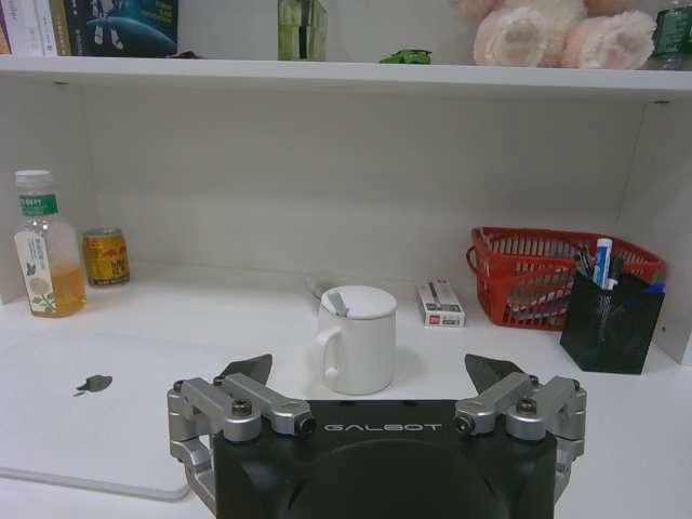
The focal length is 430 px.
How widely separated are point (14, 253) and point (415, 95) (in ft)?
2.202

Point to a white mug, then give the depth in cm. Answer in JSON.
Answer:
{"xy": [357, 338], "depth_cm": 44.3}

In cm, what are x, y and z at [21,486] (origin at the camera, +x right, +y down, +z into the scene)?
(-25.9, 17.4, 33.4)

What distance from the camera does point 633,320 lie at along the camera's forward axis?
1.650 feet

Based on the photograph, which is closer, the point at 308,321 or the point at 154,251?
the point at 308,321

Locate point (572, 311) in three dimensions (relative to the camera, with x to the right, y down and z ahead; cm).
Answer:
(29.5, 6.1, 55.9)

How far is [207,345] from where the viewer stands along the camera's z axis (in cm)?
52.8

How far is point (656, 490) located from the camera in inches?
14.02

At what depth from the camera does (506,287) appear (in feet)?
1.982

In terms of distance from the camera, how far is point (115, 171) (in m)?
0.801

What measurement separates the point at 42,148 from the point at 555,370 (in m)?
0.837

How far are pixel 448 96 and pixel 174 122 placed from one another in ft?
1.567

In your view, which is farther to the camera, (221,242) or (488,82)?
(221,242)

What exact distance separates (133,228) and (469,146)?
0.652 m

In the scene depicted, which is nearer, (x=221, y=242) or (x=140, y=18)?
(x=140, y=18)

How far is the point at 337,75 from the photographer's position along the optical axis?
0.483 meters

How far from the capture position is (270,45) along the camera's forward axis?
70.3cm

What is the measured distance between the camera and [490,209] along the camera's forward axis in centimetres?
74.7
